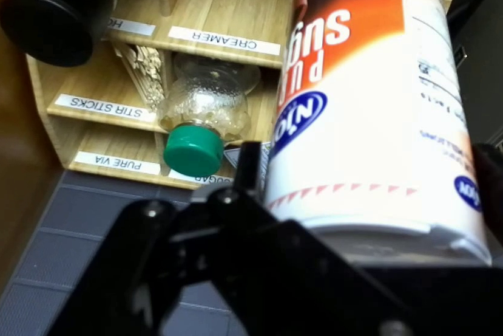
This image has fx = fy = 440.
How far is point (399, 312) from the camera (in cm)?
7.3
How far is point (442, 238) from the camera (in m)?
0.13
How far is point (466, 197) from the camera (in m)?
0.14
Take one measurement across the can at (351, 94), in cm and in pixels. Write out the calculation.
Physical span ≈ 7.1 cm
Opposite edges: (277, 107), (456, 77)
Apparent span = √((456 - 277)² + (107 - 77)²) = 181 px
